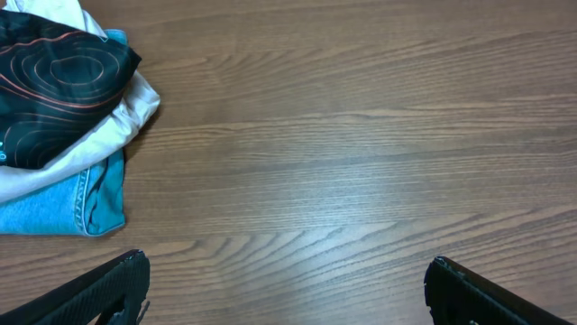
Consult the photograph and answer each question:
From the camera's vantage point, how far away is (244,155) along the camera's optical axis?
0.401m

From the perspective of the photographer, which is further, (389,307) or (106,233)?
(106,233)

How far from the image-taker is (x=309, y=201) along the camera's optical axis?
0.378m

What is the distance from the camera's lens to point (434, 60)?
0.458 metres

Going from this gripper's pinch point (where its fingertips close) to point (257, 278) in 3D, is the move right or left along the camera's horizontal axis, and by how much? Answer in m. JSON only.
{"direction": "left", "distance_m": 0.037}

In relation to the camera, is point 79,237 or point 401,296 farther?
point 79,237

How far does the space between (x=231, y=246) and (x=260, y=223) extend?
4.4cm

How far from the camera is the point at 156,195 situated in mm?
382

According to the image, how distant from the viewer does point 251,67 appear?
0.454m

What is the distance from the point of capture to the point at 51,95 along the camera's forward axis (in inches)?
11.87

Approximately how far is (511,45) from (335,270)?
454 mm

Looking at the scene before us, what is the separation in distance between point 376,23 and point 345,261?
38.3 cm

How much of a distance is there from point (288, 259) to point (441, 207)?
8.11 inches

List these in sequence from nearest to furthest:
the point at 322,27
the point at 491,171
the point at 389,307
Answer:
the point at 389,307, the point at 491,171, the point at 322,27

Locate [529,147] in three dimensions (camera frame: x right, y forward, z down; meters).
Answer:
(0.335, 0.404, -0.022)

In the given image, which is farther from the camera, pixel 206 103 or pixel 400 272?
pixel 206 103

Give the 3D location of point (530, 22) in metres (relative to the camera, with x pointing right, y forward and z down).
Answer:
(0.402, 0.484, -0.235)

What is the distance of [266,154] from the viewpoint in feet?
1.317

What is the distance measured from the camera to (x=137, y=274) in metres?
0.089

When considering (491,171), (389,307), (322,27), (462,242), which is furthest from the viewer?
(322,27)

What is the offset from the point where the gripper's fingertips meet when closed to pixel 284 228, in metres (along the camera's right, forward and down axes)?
(-0.006, 0.271, 0.048)

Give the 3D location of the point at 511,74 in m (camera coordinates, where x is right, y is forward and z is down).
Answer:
(0.342, 0.447, -0.137)

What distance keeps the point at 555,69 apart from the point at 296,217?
464mm

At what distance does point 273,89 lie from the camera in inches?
17.30

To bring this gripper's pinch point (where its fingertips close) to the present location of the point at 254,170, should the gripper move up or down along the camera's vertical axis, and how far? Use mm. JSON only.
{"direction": "up", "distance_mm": 24}

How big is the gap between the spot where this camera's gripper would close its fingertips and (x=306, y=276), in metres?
0.271

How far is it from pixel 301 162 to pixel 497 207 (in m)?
0.259
